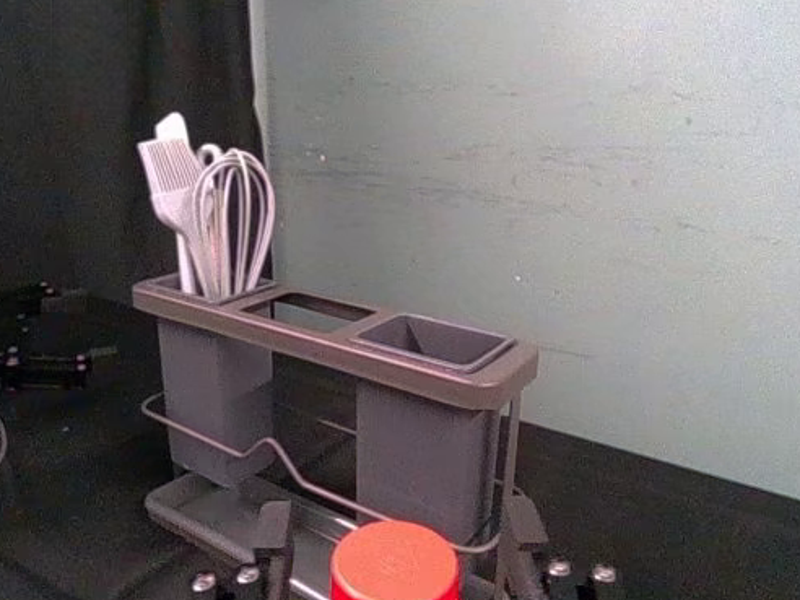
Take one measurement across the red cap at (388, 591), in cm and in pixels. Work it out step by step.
Actual size ≈ 2.8 cm
Edge pixels: (330, 591), (460, 591)
Size in pixels = 460 - 330 = 130 px
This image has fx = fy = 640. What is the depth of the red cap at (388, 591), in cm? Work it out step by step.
Distance = focal length × actual size / size in pixels = 640 × 2.8 / 130 = 13.8 cm
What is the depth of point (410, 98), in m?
0.87
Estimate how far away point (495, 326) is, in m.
0.89
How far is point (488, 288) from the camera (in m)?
0.88
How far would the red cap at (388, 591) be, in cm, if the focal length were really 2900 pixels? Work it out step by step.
Distance = focal length × actual size / size in pixels = 2900 × 2.8 / 130 = 62.5 cm
